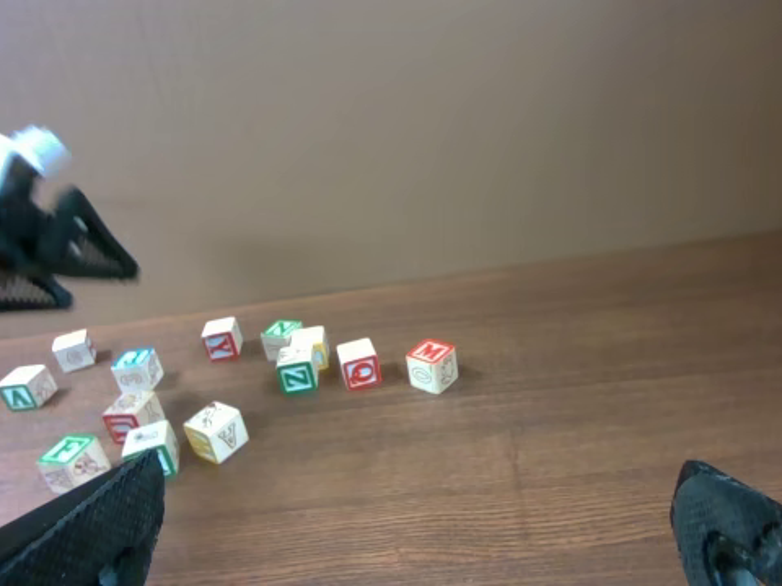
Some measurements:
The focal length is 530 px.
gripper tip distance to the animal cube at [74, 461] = 37.4 cm
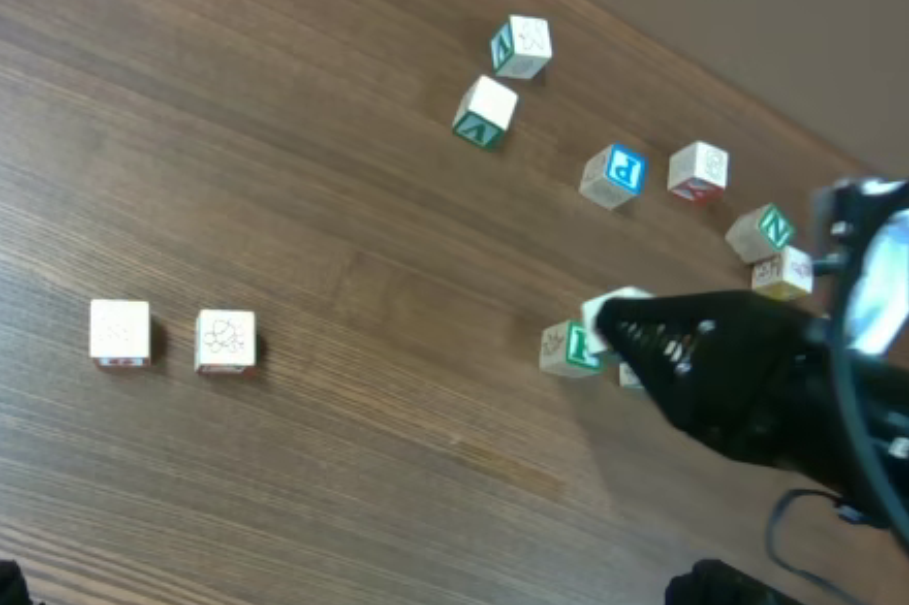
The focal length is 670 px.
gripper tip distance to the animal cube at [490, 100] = 41.8 cm
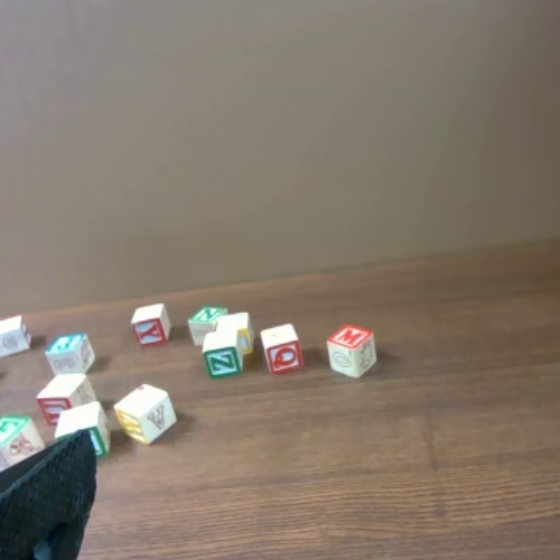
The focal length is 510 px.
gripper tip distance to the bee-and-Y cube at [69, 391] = 39.5 cm
